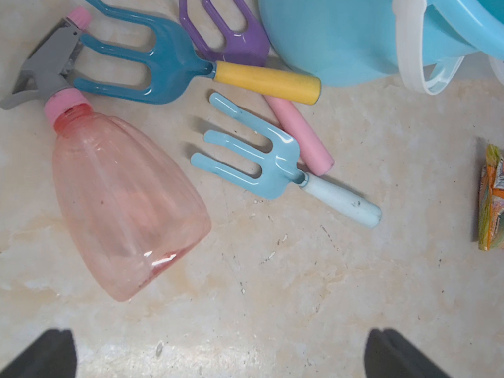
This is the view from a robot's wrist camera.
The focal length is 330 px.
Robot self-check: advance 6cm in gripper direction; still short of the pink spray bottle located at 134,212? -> yes
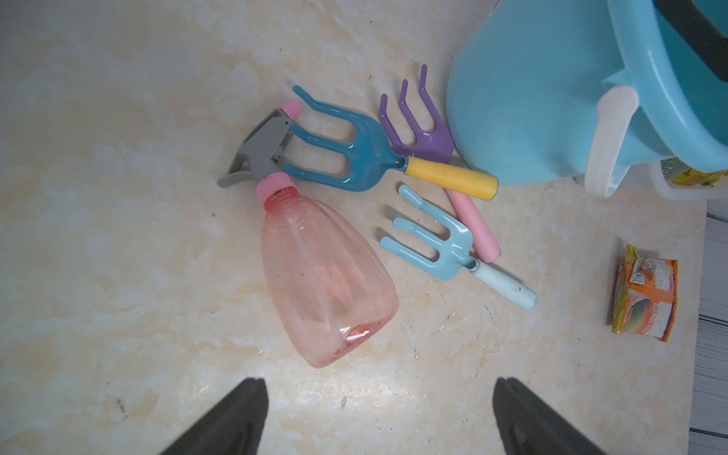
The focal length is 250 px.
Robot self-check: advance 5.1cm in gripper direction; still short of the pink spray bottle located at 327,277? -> yes
